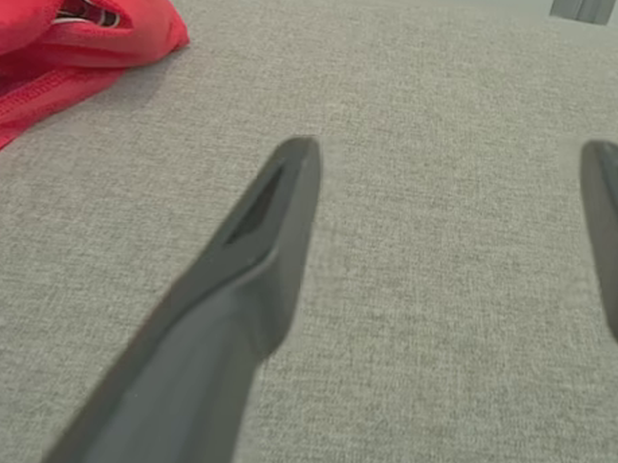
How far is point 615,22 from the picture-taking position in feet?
2.37

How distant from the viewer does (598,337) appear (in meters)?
0.23

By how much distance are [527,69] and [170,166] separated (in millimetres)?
210

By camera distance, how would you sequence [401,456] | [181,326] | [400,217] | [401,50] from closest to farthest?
[181,326], [401,456], [400,217], [401,50]

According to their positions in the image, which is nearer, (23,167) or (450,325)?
(450,325)

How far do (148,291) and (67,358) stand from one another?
3.2 centimetres

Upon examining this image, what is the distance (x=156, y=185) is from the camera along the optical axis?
277 mm

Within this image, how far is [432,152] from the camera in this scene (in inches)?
11.78

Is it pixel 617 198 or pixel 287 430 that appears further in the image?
pixel 287 430

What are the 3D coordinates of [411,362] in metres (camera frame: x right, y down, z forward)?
(0.035, 0.043, 0.226)

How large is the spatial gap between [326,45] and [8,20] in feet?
0.53

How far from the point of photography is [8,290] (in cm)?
24.2

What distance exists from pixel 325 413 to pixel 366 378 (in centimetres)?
1.7

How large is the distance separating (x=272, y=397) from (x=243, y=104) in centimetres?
15.1

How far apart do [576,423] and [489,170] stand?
120mm

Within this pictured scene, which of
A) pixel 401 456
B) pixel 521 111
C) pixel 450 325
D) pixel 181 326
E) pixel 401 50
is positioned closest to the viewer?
pixel 181 326

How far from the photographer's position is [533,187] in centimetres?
28.5

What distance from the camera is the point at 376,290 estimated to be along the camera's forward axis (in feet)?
0.80

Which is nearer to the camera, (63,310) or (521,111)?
(63,310)

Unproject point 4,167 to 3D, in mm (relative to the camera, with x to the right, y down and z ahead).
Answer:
(-119, -27, 282)

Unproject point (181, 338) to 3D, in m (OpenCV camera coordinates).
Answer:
(-0.013, 0.011, 0.075)

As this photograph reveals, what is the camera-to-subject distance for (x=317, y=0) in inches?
16.41

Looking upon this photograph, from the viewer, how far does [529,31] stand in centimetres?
41.4
